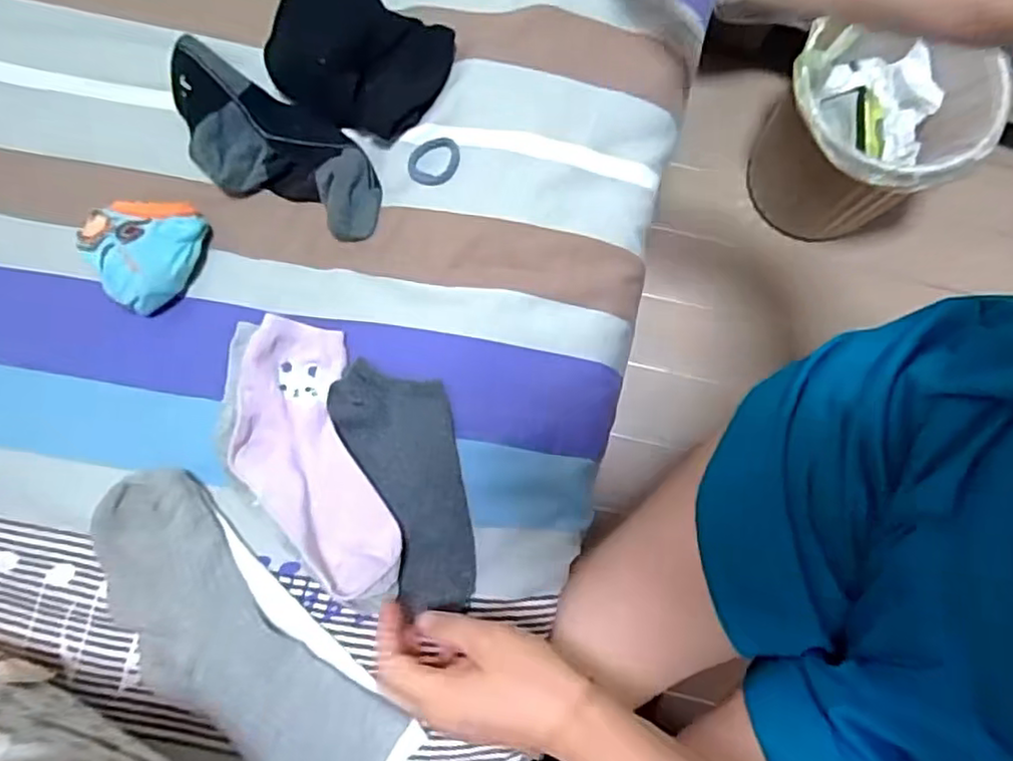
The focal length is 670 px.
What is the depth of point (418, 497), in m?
0.442
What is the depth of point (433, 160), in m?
0.499
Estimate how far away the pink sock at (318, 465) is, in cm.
44.8
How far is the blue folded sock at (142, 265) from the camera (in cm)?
48.7
